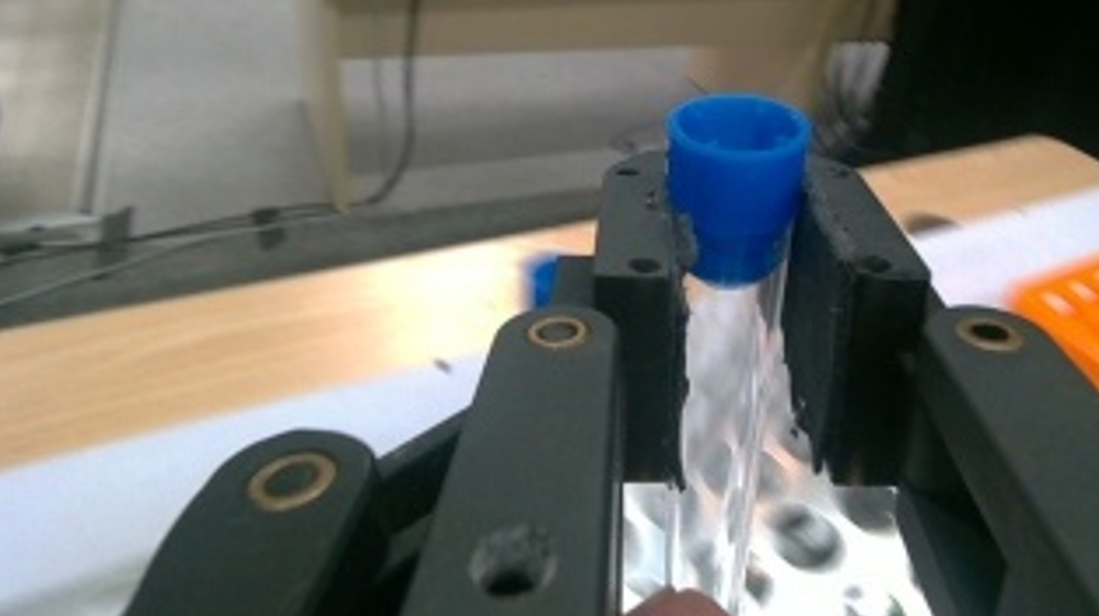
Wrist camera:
Operator: Which side of the image centre is crowded by the blue-capped tube, left or right?
Robot: right
Operator: If the camera wanted to lean toward the blue-capped tube, which way would it lean, right or left?
Robot: right
Operator: If this photo were rotated 180 degrees, which would then sit nearer the bottom edge, the blue-capped tube or the ribbed blue cap at (736, 183)?
Robot: the ribbed blue cap
